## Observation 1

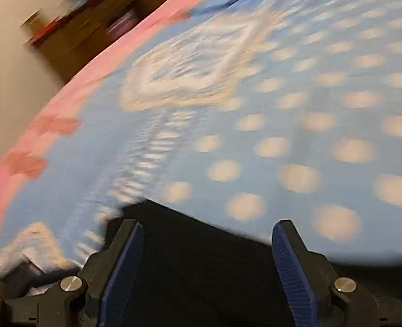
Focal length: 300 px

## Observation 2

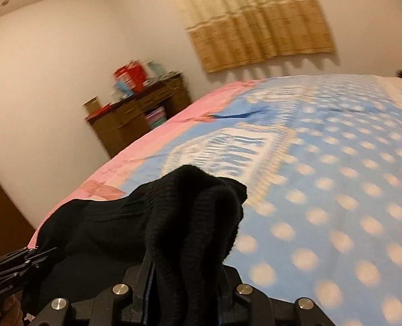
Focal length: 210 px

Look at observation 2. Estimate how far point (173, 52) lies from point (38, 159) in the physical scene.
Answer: 2.040 m.
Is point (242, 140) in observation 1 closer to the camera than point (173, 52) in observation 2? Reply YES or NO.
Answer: YES.
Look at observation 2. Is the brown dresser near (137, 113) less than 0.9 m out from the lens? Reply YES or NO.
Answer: NO.
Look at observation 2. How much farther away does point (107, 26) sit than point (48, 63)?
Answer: 0.519 m.
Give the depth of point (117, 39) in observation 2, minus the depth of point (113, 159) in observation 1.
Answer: 1.900 m.
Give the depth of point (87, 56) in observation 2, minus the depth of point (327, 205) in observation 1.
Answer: 1.820 m.
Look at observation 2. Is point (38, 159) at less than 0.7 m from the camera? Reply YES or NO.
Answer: NO.
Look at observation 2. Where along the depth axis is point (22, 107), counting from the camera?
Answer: 1.497 m.
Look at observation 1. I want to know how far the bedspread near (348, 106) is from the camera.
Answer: 0.280 m.
